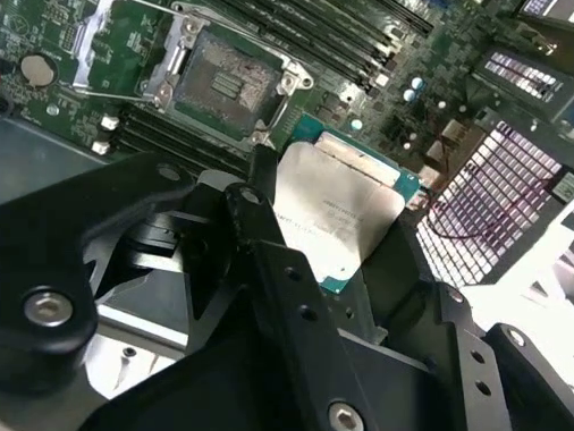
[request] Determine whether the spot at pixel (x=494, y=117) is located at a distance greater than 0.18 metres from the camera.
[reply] yes
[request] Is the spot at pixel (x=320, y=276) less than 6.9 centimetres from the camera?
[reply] no
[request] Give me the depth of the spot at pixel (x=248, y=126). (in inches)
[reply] 12.9
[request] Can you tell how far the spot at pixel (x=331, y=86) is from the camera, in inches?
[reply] 12.5
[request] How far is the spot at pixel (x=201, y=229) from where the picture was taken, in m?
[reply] 0.109
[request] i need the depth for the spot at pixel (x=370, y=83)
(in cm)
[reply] 30.3
